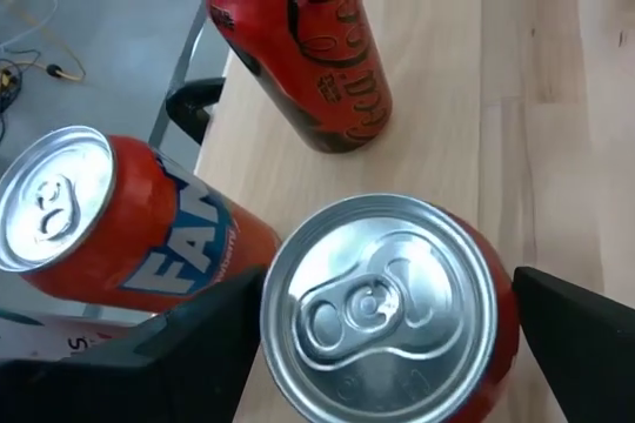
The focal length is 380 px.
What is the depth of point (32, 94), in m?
1.982
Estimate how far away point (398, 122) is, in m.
0.246
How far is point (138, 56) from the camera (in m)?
1.836
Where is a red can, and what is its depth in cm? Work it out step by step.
Location: (117, 233)
Endpoints: (91, 302), (168, 158)
Size in the image = sqrt((168 - 91)^2 + (302 - 158)^2) = 163 px
Actual size ≈ 5.8 cm
Distance from the camera = focal length * actual size / size in the image = 380 * 5.8 / 163 = 13.5 cm
